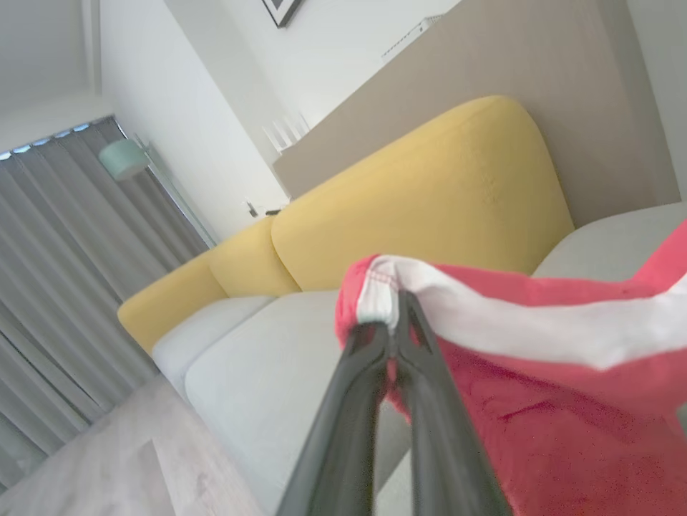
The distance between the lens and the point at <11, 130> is 298 centimeters.
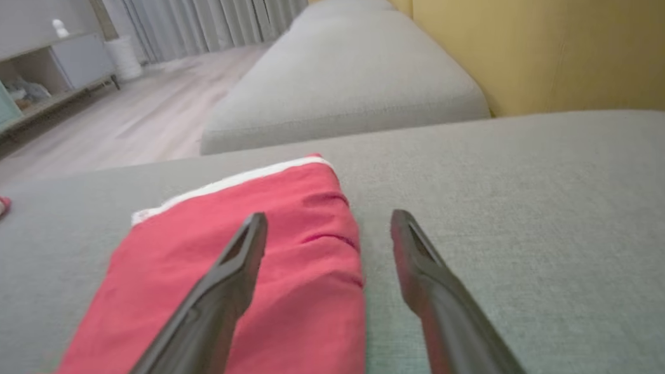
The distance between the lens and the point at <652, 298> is 16 centimeters.
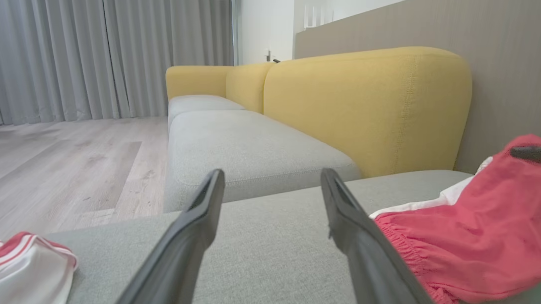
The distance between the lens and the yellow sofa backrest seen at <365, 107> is 79 centimeters.
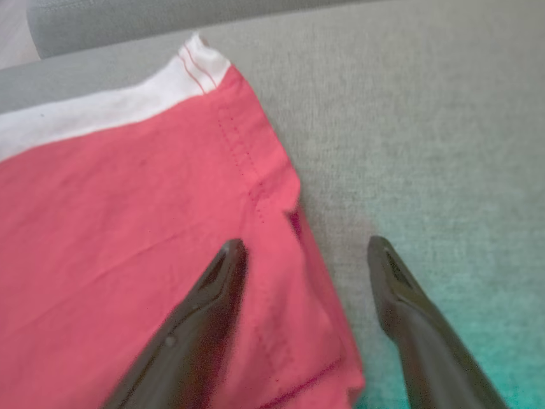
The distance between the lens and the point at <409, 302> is 8 centimeters.
